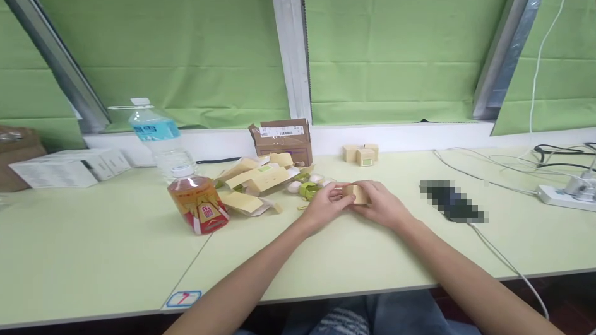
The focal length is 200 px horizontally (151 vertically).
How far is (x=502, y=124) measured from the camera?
67.3 centimetres

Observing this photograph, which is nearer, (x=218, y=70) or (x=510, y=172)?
(x=510, y=172)

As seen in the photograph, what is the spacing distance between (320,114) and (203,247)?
0.694 m

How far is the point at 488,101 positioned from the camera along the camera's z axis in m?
0.704

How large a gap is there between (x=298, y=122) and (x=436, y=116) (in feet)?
2.063

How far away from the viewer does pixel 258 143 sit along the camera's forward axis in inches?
25.65

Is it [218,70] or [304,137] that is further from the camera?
[218,70]

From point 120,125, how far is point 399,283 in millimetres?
1157

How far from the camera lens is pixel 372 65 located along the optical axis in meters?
0.705

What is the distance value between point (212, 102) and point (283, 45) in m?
0.401

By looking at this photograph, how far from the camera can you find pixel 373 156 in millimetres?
675

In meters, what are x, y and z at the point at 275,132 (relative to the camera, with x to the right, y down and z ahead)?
(-0.066, -0.141, 0.629)

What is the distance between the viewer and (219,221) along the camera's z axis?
0.469 metres

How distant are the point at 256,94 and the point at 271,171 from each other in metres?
0.465

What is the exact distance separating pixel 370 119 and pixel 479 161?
47.3 cm

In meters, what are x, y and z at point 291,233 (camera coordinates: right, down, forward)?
(-0.009, 0.147, 0.361)

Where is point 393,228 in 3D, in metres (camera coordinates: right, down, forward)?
(0.180, 0.154, 0.369)

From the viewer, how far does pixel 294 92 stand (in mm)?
735

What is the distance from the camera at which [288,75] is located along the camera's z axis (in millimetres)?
702

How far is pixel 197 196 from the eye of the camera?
0.416 meters
